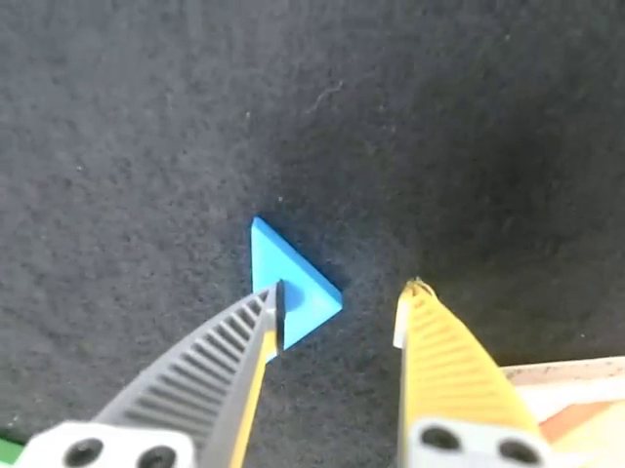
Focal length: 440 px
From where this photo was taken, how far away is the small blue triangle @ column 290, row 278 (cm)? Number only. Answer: 11.6
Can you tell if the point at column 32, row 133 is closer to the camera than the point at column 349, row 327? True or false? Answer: True
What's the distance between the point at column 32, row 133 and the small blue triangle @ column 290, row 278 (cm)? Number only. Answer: 7.0
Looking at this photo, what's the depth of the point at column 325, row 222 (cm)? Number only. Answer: 11.3
